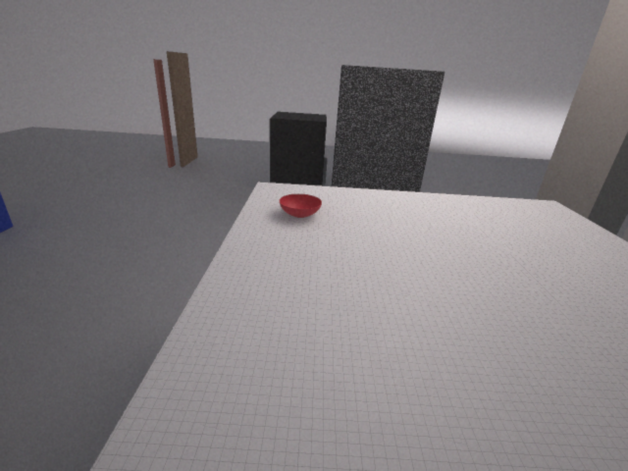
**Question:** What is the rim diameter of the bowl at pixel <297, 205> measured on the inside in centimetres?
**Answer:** About 11.9 centimeters

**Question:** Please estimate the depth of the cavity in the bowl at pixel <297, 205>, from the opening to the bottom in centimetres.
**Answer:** About 3.9 centimeters

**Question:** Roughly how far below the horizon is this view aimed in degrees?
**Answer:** About 27 degrees

